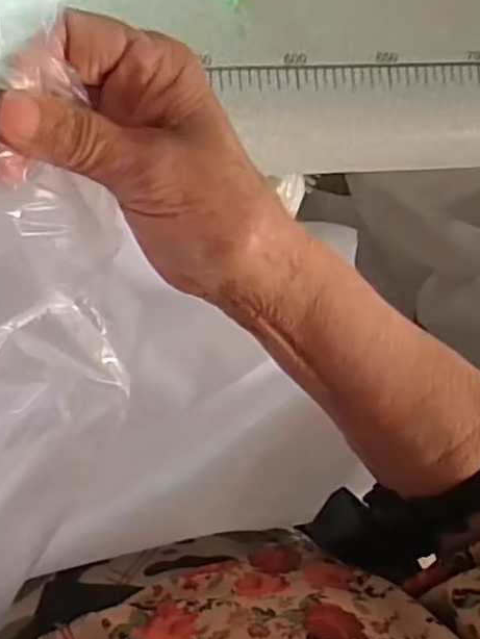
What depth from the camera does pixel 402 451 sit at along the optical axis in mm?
312

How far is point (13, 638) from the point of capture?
326 millimetres

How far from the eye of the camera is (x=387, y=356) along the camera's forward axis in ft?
0.967

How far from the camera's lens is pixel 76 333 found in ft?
0.990

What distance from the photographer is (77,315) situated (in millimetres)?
304

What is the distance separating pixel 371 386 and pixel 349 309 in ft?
0.124

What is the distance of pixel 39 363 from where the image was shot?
0.940 ft

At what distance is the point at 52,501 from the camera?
31.4cm

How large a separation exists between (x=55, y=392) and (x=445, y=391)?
0.588 feet

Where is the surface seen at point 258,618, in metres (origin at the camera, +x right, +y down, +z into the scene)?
(0.008, 0.136, 0.284)

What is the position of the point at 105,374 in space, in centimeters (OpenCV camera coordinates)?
(-6.4, 2.8, 30.8)

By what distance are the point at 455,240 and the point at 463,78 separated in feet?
1.664

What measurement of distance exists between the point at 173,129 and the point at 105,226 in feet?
0.144

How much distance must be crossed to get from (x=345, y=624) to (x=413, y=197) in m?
0.737

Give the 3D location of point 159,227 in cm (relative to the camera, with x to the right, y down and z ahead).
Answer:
(-3.0, -3.1, 24.5)

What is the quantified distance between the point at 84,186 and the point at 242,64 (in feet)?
0.485

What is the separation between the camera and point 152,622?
0.960ft

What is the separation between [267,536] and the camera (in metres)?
0.397
